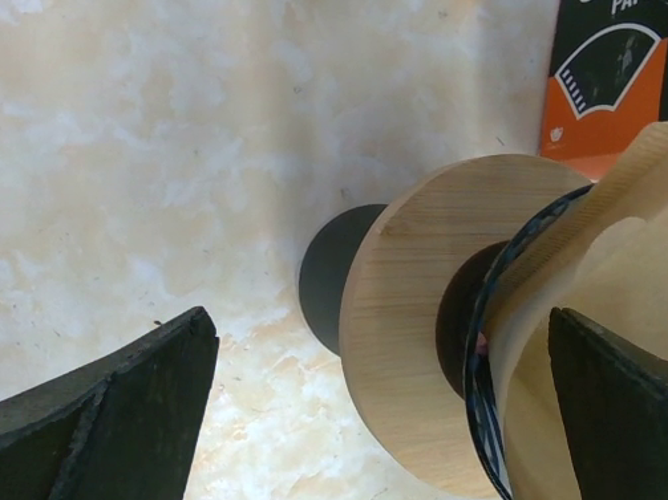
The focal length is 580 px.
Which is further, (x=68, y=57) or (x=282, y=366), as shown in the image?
(x=282, y=366)

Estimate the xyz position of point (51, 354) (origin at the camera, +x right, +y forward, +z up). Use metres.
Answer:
(-0.136, 0.289, -0.051)

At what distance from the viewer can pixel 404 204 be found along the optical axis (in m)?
0.18

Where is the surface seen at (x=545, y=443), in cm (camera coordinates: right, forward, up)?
(4.8, 12.7, -4.4)

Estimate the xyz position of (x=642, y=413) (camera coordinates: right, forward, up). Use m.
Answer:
(0.051, 0.091, -0.027)

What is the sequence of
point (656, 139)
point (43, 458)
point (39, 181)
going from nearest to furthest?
1. point (43, 458)
2. point (656, 139)
3. point (39, 181)

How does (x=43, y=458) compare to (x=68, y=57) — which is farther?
(x=68, y=57)

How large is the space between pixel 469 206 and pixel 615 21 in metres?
0.20

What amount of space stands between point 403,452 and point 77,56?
238 millimetres

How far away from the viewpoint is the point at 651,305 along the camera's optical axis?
4.45 inches

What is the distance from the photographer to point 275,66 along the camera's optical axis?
31.0cm

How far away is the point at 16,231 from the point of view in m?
0.28

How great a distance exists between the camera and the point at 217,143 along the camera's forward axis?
30.5cm

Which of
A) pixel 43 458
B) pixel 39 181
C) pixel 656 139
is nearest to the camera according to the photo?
pixel 43 458

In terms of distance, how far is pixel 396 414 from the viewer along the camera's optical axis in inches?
7.21

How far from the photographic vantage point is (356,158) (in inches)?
12.81

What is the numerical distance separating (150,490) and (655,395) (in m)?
0.09

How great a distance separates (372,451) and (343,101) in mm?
203

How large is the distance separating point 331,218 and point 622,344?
224 mm

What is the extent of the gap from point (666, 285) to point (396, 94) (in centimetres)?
24.0

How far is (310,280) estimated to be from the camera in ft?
1.02

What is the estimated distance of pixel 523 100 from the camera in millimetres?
353

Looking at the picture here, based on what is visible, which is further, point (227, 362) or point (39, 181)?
point (227, 362)
